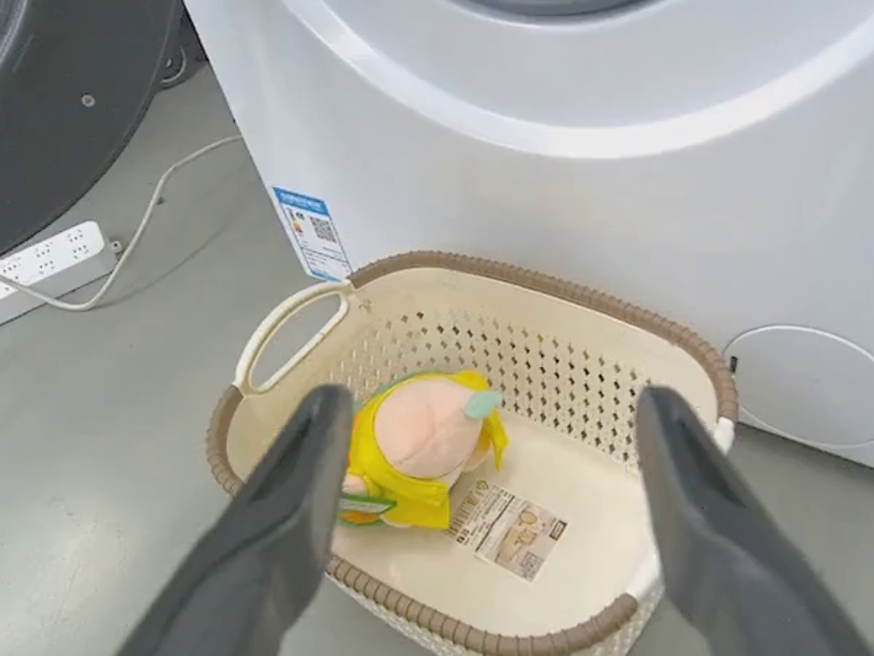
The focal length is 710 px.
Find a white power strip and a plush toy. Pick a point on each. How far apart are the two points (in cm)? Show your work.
White power strip: pixel (66, 260), depth: about 88.5 cm
Plush toy: pixel (427, 424), depth: about 44.4 cm
Gap in the image plane: about 50.8 cm
Depth gap = 88.5 - 44.4 = 44.1 cm
Straight-line distance = sqrt(gap in the image plane^2 + depth gap^2) = sqrt(50.8^2 + 44.1^2) = 67.3 cm
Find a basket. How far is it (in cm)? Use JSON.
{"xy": [517, 608], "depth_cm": 49.0}
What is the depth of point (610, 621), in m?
0.33
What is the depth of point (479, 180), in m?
0.51
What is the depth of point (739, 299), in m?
0.45
